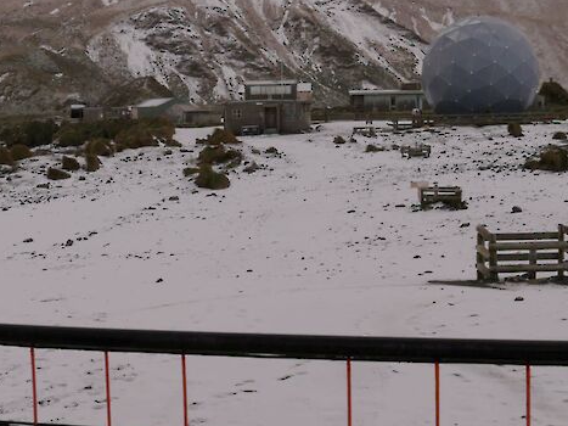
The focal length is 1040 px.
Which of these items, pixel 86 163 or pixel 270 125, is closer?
pixel 86 163

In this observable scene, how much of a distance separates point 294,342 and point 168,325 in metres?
9.09

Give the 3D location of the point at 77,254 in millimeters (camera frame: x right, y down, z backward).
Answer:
(-3733, 723, -18910)

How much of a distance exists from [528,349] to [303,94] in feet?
186

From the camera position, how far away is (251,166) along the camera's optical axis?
3440 centimetres

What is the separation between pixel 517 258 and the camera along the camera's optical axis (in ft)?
45.8

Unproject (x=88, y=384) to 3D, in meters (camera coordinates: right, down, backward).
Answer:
(-1.66, 1.43, -8.95)

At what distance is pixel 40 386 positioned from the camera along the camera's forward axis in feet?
29.5

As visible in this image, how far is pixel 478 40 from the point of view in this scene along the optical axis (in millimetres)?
62073

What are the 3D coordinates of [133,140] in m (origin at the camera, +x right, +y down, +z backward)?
(-6.46, -3.18, -44.47)

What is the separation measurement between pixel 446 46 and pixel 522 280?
5060 centimetres

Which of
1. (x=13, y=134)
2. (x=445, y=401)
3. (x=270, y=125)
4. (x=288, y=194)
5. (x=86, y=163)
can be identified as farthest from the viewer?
(x=13, y=134)

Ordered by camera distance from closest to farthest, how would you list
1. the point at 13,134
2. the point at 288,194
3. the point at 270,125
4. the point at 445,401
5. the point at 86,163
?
the point at 445,401 < the point at 288,194 < the point at 86,163 < the point at 270,125 < the point at 13,134

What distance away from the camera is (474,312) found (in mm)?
11910

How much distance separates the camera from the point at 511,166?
30.3 meters

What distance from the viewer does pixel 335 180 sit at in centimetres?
2935

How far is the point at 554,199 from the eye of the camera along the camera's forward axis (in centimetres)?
2298

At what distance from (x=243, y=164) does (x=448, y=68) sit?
3051 centimetres

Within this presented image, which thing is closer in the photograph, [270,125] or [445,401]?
[445,401]

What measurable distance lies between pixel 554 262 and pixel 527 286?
120cm

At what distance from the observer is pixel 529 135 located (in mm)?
43071

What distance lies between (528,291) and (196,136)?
125 feet
